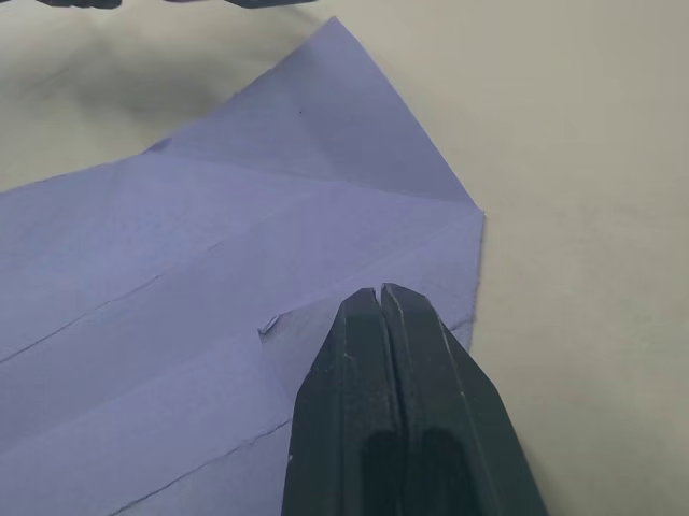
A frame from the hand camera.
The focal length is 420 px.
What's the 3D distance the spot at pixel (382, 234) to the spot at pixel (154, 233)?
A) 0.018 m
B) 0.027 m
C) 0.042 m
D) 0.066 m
D)
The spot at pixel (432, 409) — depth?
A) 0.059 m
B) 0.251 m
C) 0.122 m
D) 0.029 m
A)
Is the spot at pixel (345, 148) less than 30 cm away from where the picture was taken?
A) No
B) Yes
B)
